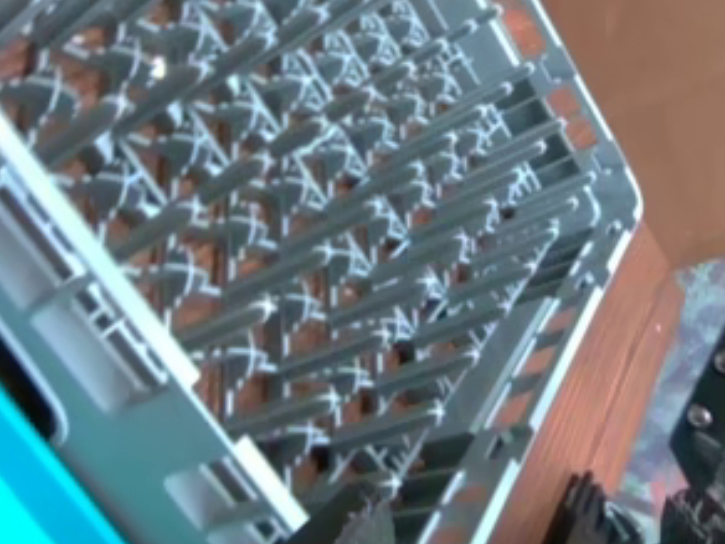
Which is farther out, point (681, 289) or point (366, 525)? Answer: Point (681, 289) is further away.
Compared with point (21, 368), is point (294, 311) closer to the camera? Answer yes or no. Answer: No
Determine the distance from point (366, 525) to point (681, 289). Answer: Straight line: 37.0 inches.
farther from camera: point (609, 242) or point (276, 21)? Answer: Point (609, 242) is more distant.
